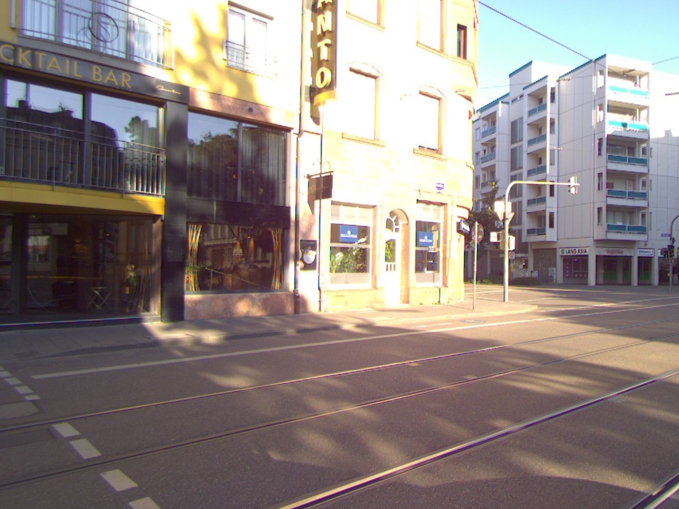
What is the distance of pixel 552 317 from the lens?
13.7 m

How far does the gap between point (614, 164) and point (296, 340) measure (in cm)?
3981

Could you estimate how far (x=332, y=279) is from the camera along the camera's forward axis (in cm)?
1607

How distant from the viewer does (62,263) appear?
59.7 feet

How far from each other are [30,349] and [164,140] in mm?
5290

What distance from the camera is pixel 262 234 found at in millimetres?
16156

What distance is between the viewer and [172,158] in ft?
41.3

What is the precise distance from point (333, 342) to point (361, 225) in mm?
8542

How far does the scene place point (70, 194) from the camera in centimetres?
1104

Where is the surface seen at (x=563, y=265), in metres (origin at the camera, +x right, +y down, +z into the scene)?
(20.59, 0.93, 46.29)

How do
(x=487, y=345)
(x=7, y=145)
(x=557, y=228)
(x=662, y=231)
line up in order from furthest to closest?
1. (x=557, y=228)
2. (x=662, y=231)
3. (x=7, y=145)
4. (x=487, y=345)

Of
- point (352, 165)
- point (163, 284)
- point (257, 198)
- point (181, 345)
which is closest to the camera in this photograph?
point (181, 345)

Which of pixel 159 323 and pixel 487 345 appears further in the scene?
pixel 159 323

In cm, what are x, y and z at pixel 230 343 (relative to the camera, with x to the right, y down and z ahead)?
(-195, 155, 979)

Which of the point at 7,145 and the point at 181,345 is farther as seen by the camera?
the point at 7,145

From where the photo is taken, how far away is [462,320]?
13058 mm

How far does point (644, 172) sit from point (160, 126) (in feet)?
138

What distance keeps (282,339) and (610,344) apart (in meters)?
6.16

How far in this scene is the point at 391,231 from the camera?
17.7m

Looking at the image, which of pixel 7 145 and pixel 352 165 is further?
pixel 352 165

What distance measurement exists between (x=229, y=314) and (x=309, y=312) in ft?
6.49

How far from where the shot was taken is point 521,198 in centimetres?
4942

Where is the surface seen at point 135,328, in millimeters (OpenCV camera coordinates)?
(-4026, 1422, 11042)
